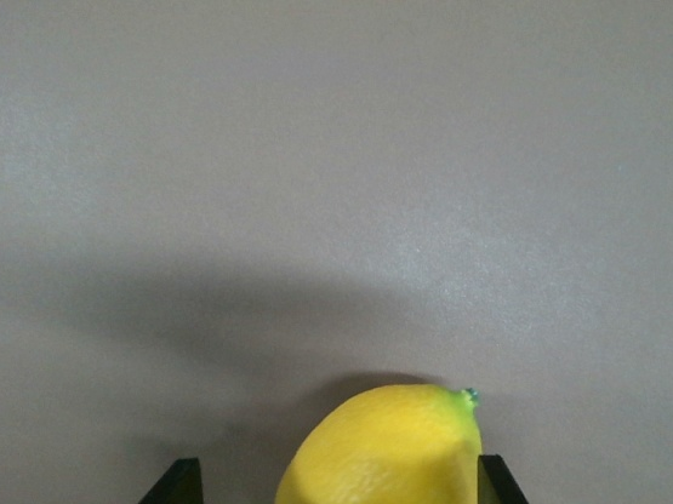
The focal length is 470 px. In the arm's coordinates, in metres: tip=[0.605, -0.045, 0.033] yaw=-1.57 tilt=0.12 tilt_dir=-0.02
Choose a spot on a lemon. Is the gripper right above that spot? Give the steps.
Lemon: pixel (375, 502)
Spot straight below the gripper: (340, 463)
Offset right in the picture ~ 0.012 m
Offset up in the picture ~ -0.004 m
Picture right, in the arm's axes = (cos(yaw), sin(yaw)) = (cos(-1.57), sin(-1.57)) = (0.001, -1.000)
Picture up, in the arm's axes = (-sin(yaw), cos(yaw)) = (1.000, 0.001)
Move = offset right * picture right + offset up * picture up = 0.012 * (0.001, -1.000) + (-0.004) * (1.000, 0.001) = (-0.004, -0.012) m
Goal = tip + move = (0.605, -0.045) + (-0.004, -0.012) = (0.601, -0.057) m
Length of the move = sqrt((-0.004)**2 + (-0.012)**2) = 0.013 m
Lined up (within 0.02 m)? 0.013 < 0.02, so yes
